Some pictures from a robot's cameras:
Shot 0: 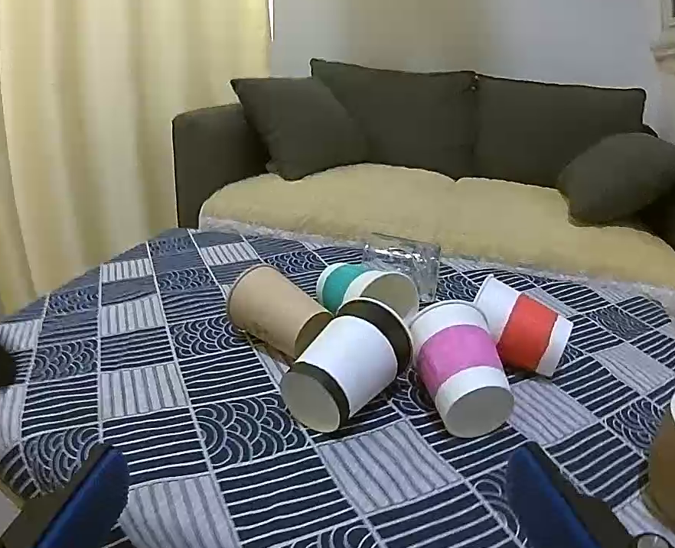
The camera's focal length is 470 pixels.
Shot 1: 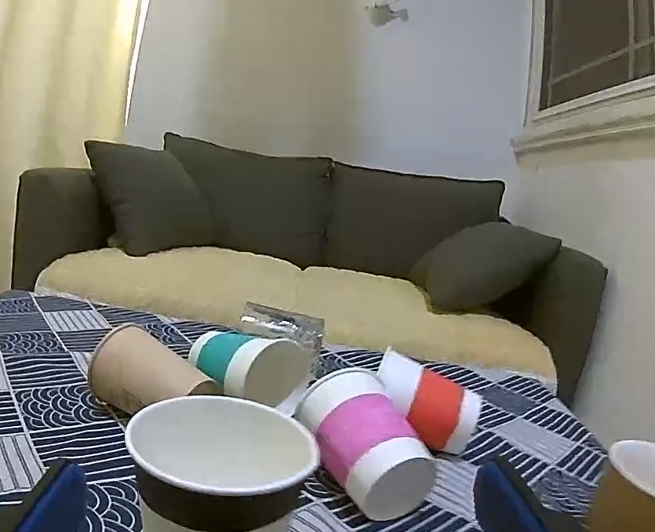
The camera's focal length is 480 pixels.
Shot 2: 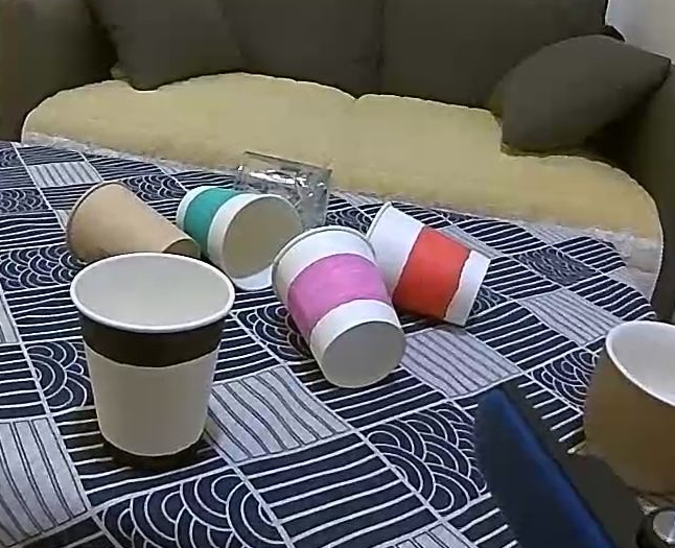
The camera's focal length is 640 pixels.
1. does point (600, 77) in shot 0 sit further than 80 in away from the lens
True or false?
False.
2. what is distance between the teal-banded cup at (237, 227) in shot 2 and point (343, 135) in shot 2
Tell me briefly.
About 26.5 in apart.
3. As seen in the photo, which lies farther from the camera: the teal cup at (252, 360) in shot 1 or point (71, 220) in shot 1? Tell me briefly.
Looks like point (71, 220) in shot 1.
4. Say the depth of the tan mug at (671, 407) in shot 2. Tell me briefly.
I'd say 11.6 in.
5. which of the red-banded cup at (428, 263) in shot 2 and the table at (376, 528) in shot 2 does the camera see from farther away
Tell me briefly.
The red-banded cup is further.
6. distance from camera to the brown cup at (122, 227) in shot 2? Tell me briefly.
The depth is 17.6 in.
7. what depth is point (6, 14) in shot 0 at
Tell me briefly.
Approximately 28.2 in.
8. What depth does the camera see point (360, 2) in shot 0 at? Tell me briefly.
Its depth is about 57.6 in.
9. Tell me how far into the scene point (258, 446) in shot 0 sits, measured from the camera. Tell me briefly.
Its depth is about 12.3 in.
